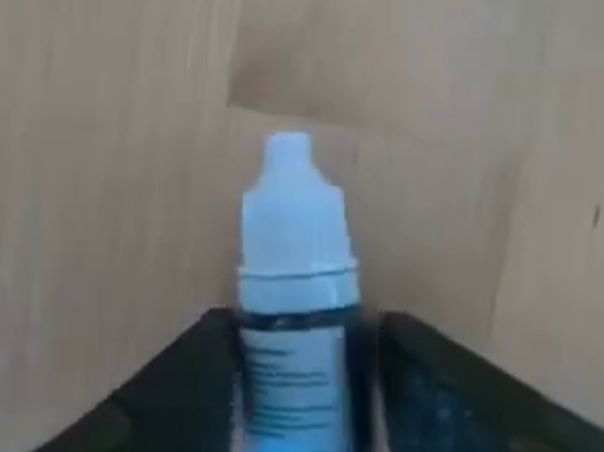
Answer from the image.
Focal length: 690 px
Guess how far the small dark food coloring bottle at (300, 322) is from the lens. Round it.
About 4in.
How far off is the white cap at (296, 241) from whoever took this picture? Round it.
About 4in.
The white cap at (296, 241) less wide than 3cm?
Yes.
